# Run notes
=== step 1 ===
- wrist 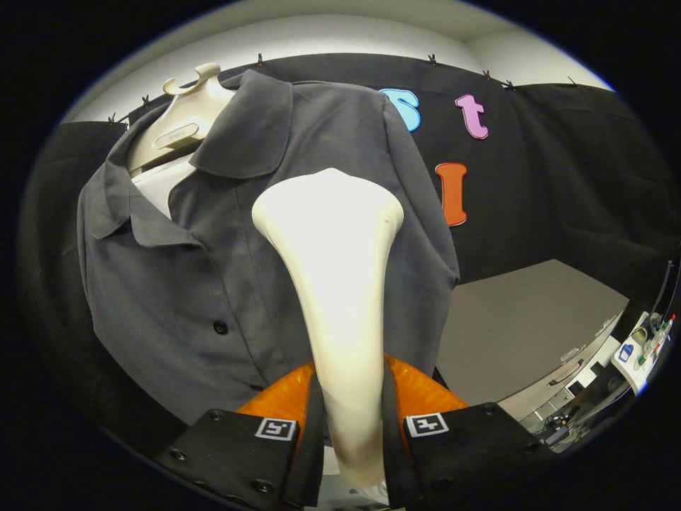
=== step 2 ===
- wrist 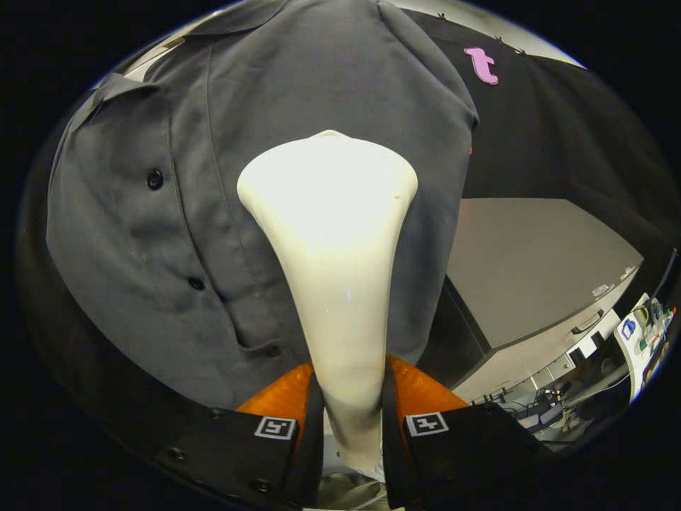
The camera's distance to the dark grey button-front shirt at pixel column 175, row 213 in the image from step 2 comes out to 139 millimeters.
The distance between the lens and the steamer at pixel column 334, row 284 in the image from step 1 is 109 millimeters.
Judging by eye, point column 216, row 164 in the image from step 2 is 139 millimeters from the camera.
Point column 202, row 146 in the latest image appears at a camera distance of 129 millimeters.
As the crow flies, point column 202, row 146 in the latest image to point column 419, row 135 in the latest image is 169 millimeters.
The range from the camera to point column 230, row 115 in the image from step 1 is 143 millimeters.
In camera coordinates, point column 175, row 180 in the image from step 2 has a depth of 131 millimeters.
